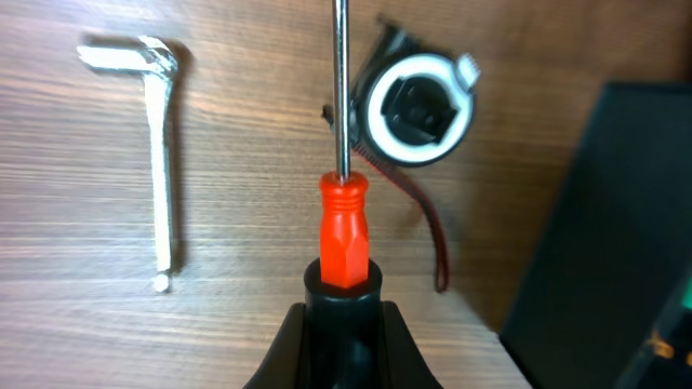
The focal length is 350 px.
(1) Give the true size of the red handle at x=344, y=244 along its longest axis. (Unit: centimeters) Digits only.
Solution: 2.3
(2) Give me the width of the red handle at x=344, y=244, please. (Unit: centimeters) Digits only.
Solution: 1.0
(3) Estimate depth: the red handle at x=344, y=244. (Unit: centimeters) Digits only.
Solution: 7.6
